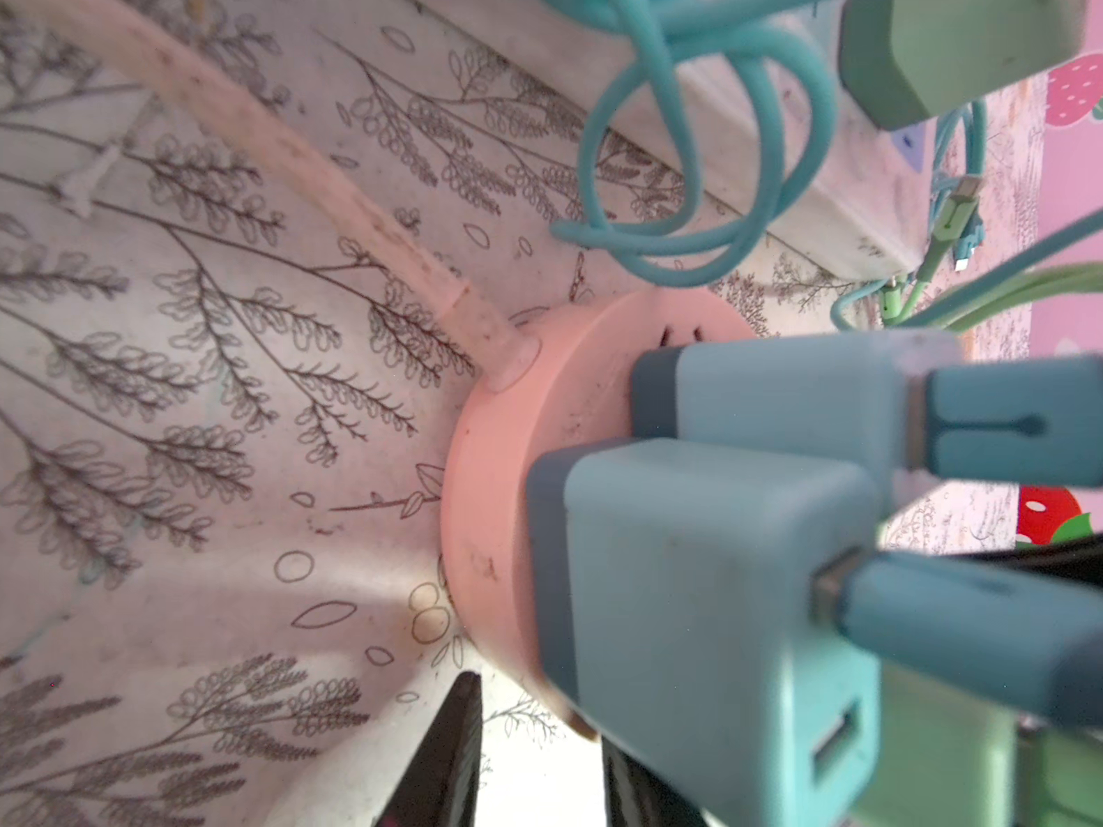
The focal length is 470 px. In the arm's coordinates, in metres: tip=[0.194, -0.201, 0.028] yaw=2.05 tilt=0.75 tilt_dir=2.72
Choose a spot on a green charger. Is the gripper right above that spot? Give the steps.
Green charger: at (958, 48)
Going straight down, the gripper lands at: (479, 652)
Offset right in the picture ≈ 0.112 m
Offset up in the picture ≈ 0.146 m
Picture right, in the arm's axes = (cos(yaw), sin(yaw)) = (cos(2.05), sin(2.05)) = (-0.461, 0.887)
Picture up, in the arm's axes = (-sin(yaw), cos(yaw)) = (-0.887, -0.461)
Move = offset right × picture right + offset up × picture up = 0.112 × (-0.461, 0.887) + 0.146 × (-0.887, -0.461) = (-0.181, 0.032) m
Target = tip + move = (0.194, -0.201) + (-0.181, 0.032) = (0.013, -0.169) m
Distance to move = √((-0.181)² + 0.032²) = 0.184 m
Lined up (within 0.02 m)? 0.184 ≥ 0.02, so no
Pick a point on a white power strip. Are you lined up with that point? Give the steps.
White power strip: at (855, 196)
Going straight down, the gripper lands at: (479, 652)
Offset right in the picture ≈ 0.120 m
Offset up in the picture ≈ 0.121 m
Picture right, in the arm's axes = (cos(yaw), sin(yaw)) = (cos(2.05), sin(2.05)) = (-0.461, 0.887)
Picture up, in the arm's axes = (-sin(yaw), cos(yaw)) = (-0.887, -0.461)
Move = offset right × picture right + offset up × picture up = 0.120 × (-0.461, 0.887) + 0.121 × (-0.887, -0.461) = (-0.163, 0.051) m
Target = tip + move = (0.194, -0.201) + (-0.163, 0.051) = (0.031, -0.150) m
Distance to move = √((-0.163)² + 0.051²) = 0.171 m
Lined up (within 0.02 m)? 0.171 ≥ 0.02, so no
